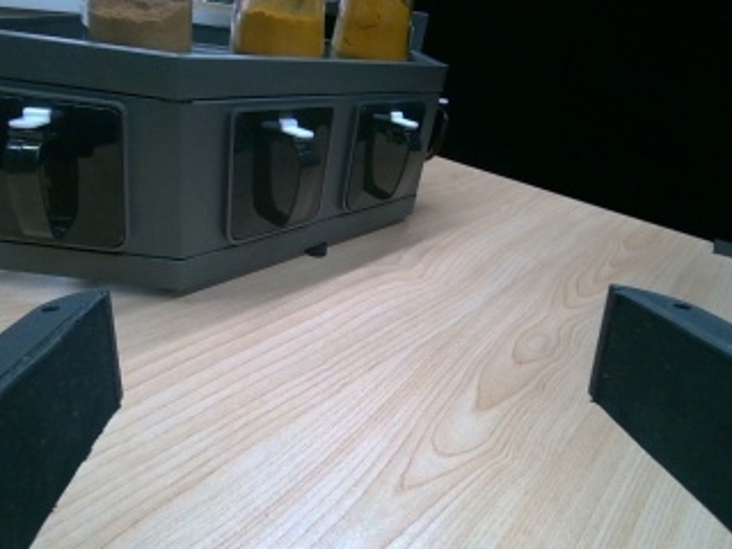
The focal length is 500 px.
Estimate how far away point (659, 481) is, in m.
0.249
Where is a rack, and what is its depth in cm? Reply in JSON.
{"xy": [195, 172], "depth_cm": 30.5}
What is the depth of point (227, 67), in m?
0.290
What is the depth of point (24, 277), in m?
0.349
